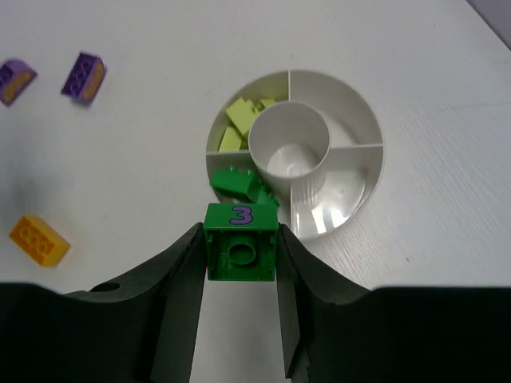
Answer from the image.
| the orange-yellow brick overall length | 2.7 inches |
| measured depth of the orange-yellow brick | 14.5 inches |
